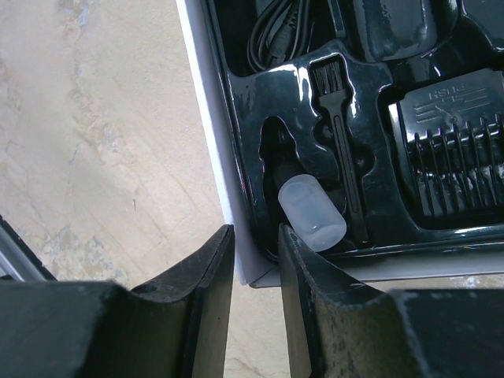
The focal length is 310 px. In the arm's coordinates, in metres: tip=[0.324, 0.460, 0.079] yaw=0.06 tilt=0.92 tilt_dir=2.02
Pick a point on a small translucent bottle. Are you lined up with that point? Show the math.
Small translucent bottle: at (316, 220)
Going straight down, the gripper lands at: (262, 228)
Offset right in the picture: about 0.029 m
Offset up in the picture: about 0.007 m
Picture right, in the arm's axes = (cos(yaw), sin(yaw)) = (cos(0.06), sin(0.06)) = (0.998, 0.060)
Picture up, in the arm's axes = (-sin(yaw), cos(yaw)) = (-0.060, 0.998)
Move = offset right * picture right + offset up * picture up = 0.029 * (0.998, 0.060) + 0.007 * (-0.060, 0.998) = (0.029, 0.009) m
New position = tip + move = (0.324, 0.460) + (0.029, 0.009) = (0.353, 0.469) m
Length of the move = sqrt(0.029^2 + 0.009^2) = 0.030 m
Lined up (within 0.02 m)? 0.030 >= 0.02, so no
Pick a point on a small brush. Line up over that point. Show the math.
Small brush: at (333, 94)
Going straight down, the gripper lands at: (262, 228)
Offset right in the picture: about 0.036 m
Offset up in the picture: about 0.063 m
Picture right, in the arm's axes = (cos(yaw), sin(yaw)) = (cos(0.06), sin(0.06)) = (0.998, 0.060)
Picture up, in the arm's axes = (-sin(yaw), cos(yaw)) = (-0.060, 0.998)
Move = offset right * picture right + offset up * picture up = 0.036 * (0.998, 0.060) + 0.063 * (-0.060, 0.998) = (0.032, 0.065) m
New position = tip + move = (0.324, 0.460) + (0.032, 0.065) = (0.356, 0.525) m
Length of the move = sqrt(0.032^2 + 0.065^2) = 0.072 m
Lined up before the move (within 0.02 m)? 0.072 >= 0.02, so no
